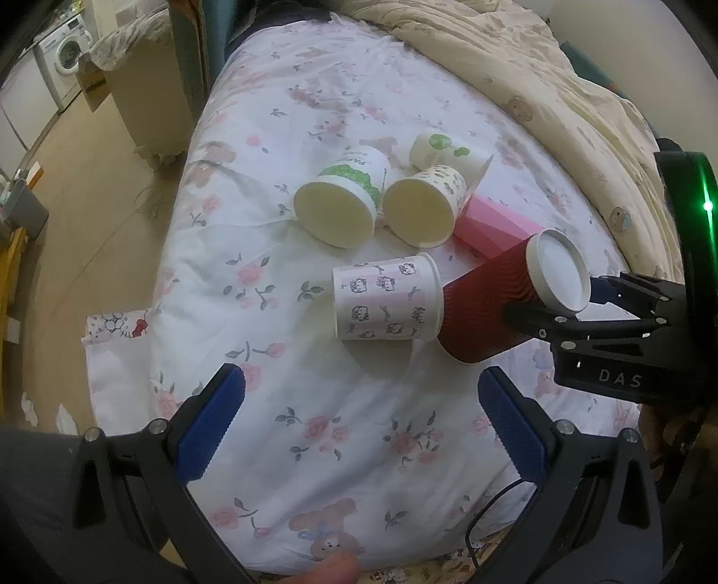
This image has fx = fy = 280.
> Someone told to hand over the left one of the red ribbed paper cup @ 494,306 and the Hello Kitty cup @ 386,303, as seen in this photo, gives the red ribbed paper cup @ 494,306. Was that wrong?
Yes.
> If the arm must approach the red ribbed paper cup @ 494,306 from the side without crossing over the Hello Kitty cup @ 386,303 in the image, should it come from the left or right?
Right.
